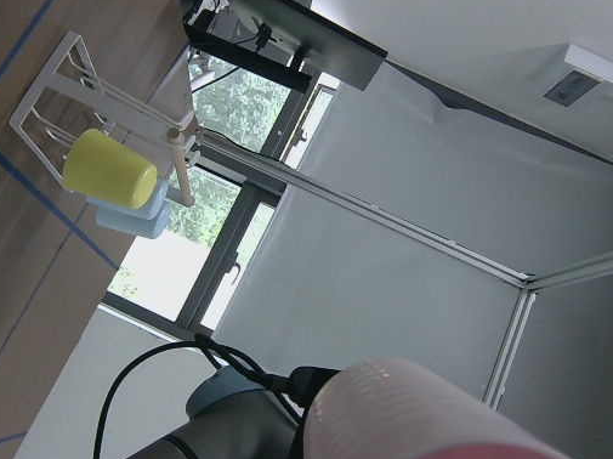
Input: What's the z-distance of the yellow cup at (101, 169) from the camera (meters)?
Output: 0.606 meters
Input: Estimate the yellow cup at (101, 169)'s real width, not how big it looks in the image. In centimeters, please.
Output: 6.5 centimeters
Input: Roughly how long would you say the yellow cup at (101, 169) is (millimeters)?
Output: 98 millimeters
